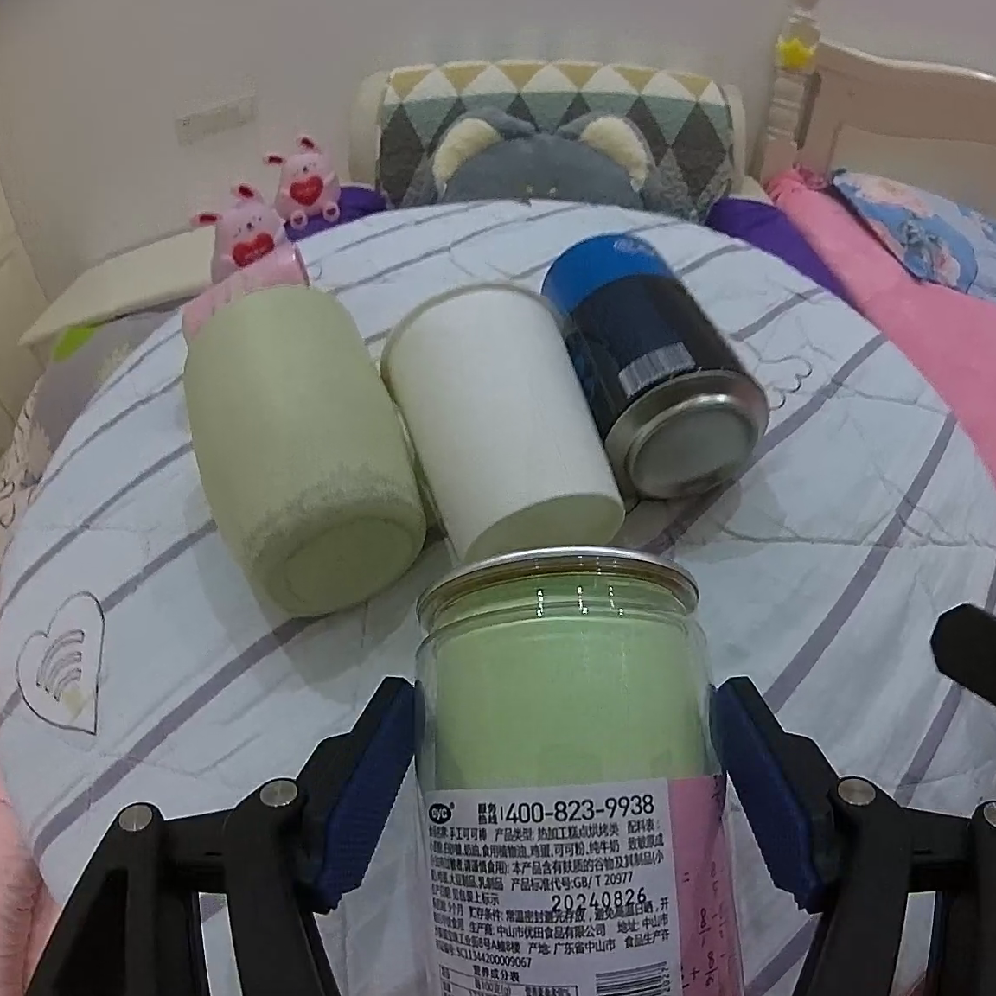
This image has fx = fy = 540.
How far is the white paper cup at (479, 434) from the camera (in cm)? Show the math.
Physical size ≈ 5.5 cm
Edges: (419, 457), (583, 396)
Size in pixels = sqrt((583 - 419)^2 + (457 - 396)^2) = 175 px
Depth = focal length * physical size / size in pixels = 540 * 5.5 / 175 = 17.0 cm
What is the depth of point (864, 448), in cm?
22.4
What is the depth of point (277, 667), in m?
0.157
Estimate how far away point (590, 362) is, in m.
0.182
